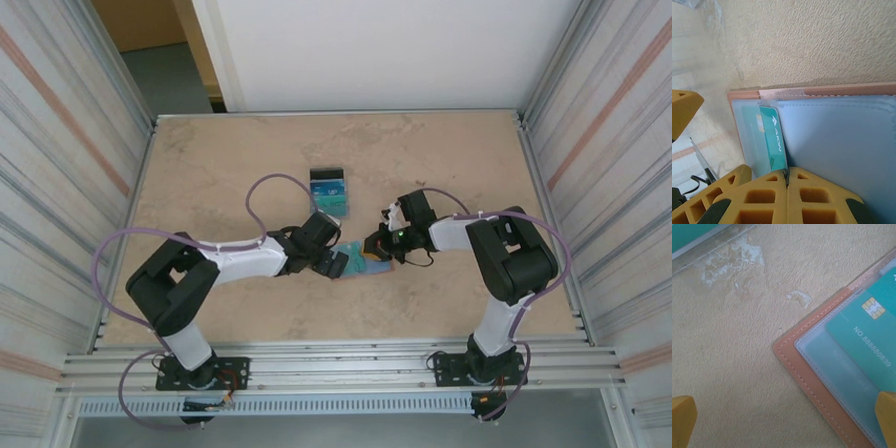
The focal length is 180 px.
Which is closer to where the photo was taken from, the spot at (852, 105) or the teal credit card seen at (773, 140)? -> The spot at (852, 105).
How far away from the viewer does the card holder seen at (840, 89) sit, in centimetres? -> 6.3 cm.
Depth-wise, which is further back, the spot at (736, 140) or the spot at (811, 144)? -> The spot at (736, 140).
